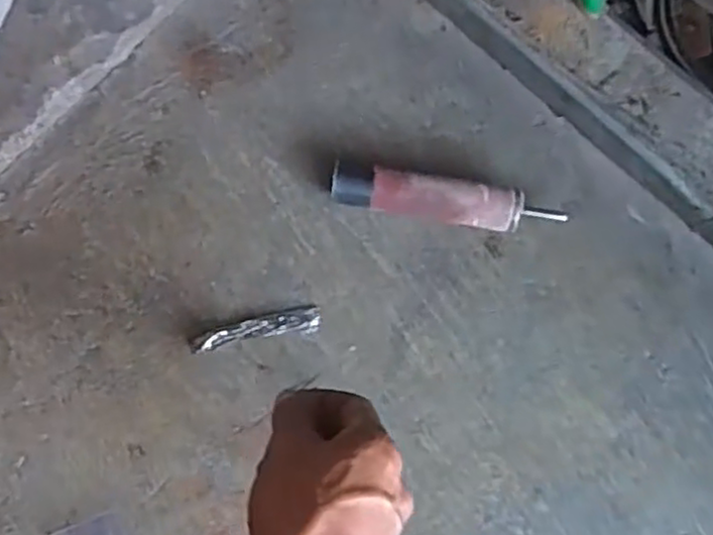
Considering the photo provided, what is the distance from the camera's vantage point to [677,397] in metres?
0.524

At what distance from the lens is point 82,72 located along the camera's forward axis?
534mm

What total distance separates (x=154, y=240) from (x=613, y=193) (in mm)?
345

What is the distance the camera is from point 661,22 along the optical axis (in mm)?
538

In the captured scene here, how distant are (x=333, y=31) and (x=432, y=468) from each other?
338 millimetres

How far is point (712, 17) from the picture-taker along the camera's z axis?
1.714ft

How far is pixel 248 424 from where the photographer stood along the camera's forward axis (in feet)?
1.630

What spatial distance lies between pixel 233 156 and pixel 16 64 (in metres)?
0.172

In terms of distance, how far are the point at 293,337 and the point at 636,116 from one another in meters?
0.304

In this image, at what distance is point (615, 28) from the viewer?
53.9cm

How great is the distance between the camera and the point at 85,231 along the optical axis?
1.705ft

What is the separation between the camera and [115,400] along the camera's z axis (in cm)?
49.8

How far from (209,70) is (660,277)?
14.73 inches

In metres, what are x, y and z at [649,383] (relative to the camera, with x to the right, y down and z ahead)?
(0.209, 0.082, 0.524)

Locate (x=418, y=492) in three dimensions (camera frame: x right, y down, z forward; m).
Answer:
(0.042, 0.154, 0.499)

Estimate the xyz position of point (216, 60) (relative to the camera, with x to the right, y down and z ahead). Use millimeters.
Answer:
(-109, -162, 551)

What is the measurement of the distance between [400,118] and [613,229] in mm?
180

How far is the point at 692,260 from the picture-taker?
0.542 m
